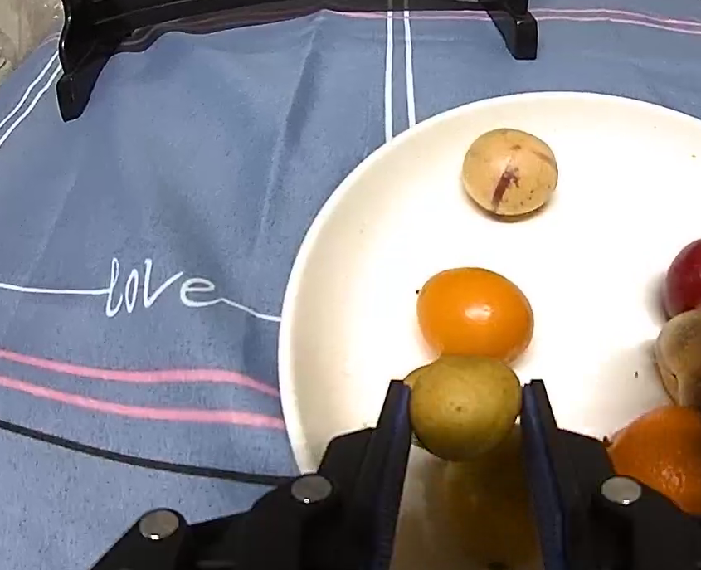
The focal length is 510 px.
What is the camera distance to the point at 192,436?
0.171 m

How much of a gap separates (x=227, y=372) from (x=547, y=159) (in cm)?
14.9

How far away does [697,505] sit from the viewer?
9.9 centimetres

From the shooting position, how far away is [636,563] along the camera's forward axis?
2.17 inches

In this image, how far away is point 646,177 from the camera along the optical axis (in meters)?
0.212

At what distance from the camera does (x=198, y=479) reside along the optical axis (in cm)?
16.3

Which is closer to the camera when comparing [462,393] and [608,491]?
[608,491]

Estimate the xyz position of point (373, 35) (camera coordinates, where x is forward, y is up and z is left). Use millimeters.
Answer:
(341, 180, -10)

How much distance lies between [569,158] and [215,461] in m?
0.199

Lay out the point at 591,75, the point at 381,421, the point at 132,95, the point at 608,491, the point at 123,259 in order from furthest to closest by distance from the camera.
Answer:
the point at 132,95
the point at 591,75
the point at 123,259
the point at 381,421
the point at 608,491

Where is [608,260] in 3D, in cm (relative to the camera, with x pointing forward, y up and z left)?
(19.3, 1.0, -10.7)

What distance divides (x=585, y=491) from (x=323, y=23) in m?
0.365

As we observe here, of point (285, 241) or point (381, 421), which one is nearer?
point (381, 421)

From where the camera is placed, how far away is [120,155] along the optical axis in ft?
0.896

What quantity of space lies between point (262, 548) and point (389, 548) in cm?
2.4

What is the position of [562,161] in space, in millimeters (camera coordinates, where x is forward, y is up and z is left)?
(219, 58, -98)

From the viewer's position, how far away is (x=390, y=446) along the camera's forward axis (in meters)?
0.096

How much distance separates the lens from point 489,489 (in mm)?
116

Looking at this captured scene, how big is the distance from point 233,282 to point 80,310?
7.7cm

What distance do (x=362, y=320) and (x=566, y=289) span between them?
81 millimetres

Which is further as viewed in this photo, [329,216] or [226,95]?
[226,95]

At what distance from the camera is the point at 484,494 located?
0.116m

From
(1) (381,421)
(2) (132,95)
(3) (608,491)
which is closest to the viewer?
(3) (608,491)
